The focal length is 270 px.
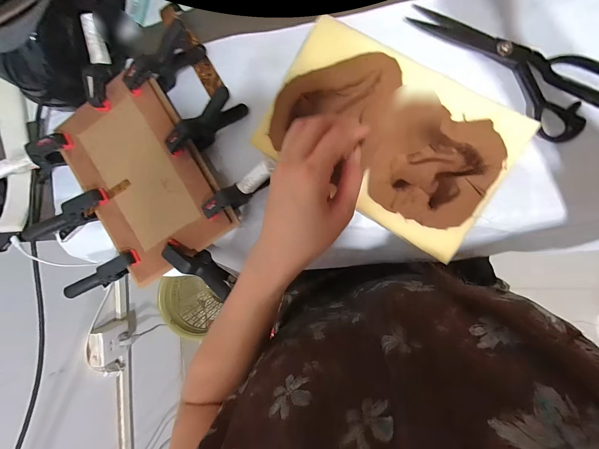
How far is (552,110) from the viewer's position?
314 mm

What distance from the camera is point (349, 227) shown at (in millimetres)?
365

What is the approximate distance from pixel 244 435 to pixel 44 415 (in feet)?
2.301

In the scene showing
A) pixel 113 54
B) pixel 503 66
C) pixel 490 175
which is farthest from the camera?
pixel 113 54

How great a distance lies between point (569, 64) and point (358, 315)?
0.374 m

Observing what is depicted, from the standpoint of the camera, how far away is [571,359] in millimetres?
161

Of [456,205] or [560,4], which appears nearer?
[456,205]

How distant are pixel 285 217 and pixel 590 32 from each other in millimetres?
416

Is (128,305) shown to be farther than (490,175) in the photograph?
Yes

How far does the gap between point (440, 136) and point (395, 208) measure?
9.2 centimetres

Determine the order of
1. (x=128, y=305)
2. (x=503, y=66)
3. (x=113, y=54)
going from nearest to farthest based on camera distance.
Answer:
(x=503, y=66) < (x=113, y=54) < (x=128, y=305)

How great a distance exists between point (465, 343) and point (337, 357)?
9.2 cm

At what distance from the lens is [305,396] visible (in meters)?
0.196

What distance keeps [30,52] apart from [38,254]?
290 millimetres

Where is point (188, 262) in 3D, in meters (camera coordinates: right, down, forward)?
(-0.138, 0.048, 0.343)

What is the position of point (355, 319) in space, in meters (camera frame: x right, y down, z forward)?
(0.051, 0.086, 0.249)

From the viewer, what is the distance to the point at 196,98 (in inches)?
15.95

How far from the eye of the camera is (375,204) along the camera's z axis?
0.294 meters

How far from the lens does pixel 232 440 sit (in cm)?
19.7

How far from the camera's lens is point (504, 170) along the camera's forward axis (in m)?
0.271

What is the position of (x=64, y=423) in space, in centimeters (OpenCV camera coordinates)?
(-54.6, 46.3, 63.7)

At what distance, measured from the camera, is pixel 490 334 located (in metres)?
0.185
